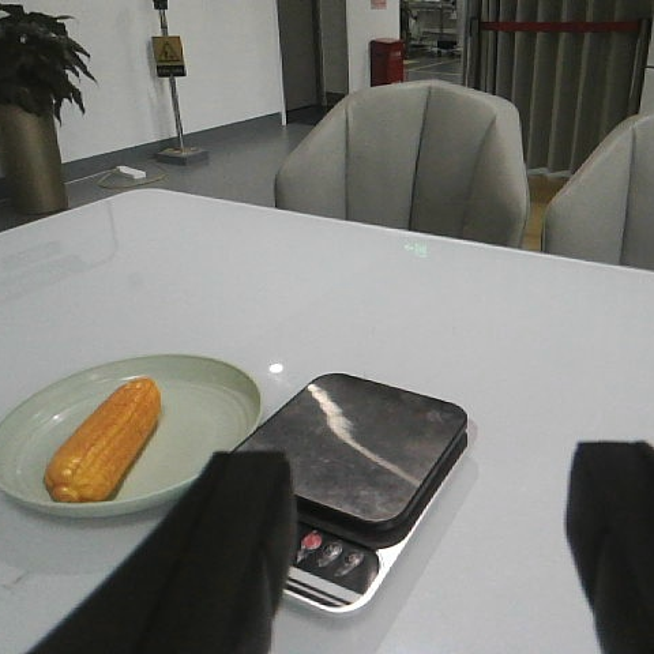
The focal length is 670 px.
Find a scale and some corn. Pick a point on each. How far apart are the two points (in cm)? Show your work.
Scale: pixel (372, 448), depth ~ 47.4 cm
Corn: pixel (87, 469), depth ~ 45.2 cm
Difference across the image ~ 18.9 cm
Depth difference = 47.4 - 45.2 = 2.2 cm
Straight-line distance = sqrt(difference across the image**2 + depth difference**2) = sqrt(18.9**2 + 2.2**2) = 19.0 cm
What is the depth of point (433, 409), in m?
0.518
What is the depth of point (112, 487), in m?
0.466
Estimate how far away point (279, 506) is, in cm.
10.6
